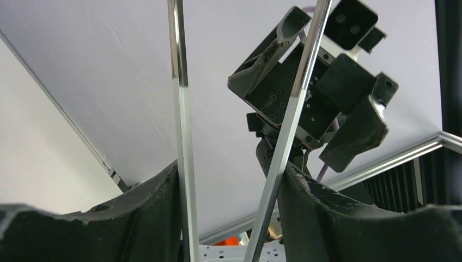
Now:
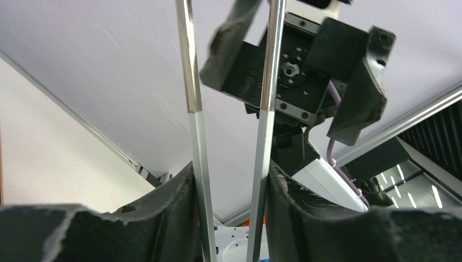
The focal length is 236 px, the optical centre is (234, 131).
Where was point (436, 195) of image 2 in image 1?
hidden
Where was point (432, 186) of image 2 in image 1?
hidden
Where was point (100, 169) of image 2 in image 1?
[73, 165]
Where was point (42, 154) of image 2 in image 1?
[15, 136]
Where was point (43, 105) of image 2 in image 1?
[28, 86]
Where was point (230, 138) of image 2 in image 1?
[212, 157]
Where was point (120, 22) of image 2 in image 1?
[129, 25]
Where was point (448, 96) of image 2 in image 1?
[410, 152]
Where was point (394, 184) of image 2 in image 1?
hidden
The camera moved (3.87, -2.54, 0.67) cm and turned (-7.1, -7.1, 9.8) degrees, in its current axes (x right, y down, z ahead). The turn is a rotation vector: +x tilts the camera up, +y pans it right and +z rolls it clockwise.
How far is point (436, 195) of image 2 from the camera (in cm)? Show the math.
Same point in image 1: hidden, so can't triangulate
Depth ≈ 363.4 cm
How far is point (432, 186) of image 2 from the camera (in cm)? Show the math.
Same point in image 1: hidden, so can't triangulate
Depth ≈ 367.0 cm
